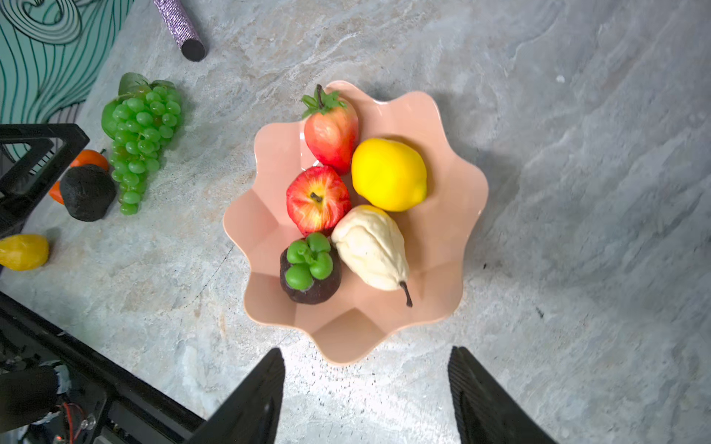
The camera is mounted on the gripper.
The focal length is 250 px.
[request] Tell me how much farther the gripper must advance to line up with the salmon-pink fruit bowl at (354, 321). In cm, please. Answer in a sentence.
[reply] Along where the gripper points, the separation between its tips and the salmon-pink fruit bowl at (354, 321) is 10.6cm.
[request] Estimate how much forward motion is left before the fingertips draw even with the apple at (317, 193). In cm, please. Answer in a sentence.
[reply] The along-axis distance from the fingertips to the apple at (317, 193) works out to 16.0cm.
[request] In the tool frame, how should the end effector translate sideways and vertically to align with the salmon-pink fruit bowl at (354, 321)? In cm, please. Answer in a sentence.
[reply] The in-plane displacement from the gripper axis to the salmon-pink fruit bowl at (354, 321) amounts to 0.8cm left and 9.7cm down.
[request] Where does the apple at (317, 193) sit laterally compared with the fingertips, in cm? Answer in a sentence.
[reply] The TCP must translate sideways to align with the apple at (317, 193), by 4.3cm left.
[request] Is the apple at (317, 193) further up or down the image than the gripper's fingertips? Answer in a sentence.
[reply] The apple at (317, 193) is further up in the image.
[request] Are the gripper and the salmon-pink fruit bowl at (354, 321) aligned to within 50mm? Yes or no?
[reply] No
